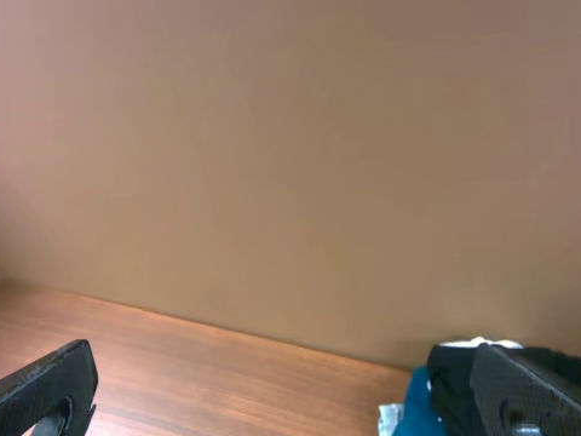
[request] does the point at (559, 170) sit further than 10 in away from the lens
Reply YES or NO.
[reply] YES
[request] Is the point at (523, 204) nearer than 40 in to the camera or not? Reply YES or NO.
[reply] YES
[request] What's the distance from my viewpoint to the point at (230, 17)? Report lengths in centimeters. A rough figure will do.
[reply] Roughly 48 cm
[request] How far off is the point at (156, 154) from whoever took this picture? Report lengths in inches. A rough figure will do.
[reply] Roughly 25 in
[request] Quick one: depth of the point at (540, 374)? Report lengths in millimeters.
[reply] Roughly 74 mm
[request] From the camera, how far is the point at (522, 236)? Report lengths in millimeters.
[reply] Roughly 504 mm
